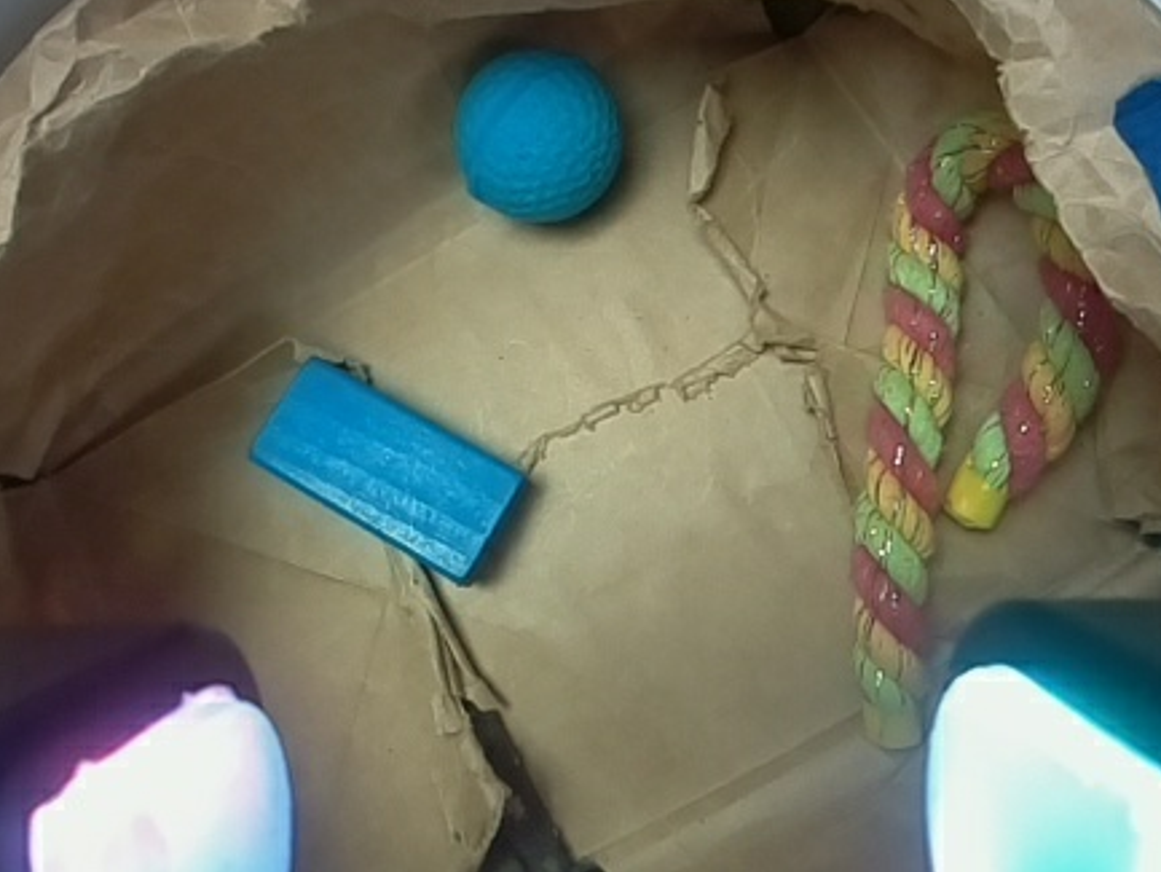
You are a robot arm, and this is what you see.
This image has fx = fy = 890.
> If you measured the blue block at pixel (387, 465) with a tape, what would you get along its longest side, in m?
0.063 meters.
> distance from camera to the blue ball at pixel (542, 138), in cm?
20.2 centimeters.
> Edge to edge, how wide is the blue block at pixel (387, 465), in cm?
3.0 centimeters.
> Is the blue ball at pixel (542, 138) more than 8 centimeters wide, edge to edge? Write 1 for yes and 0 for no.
0
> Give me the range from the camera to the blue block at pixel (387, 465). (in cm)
21.1 centimeters.
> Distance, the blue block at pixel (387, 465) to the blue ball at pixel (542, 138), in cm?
8.5 centimeters.
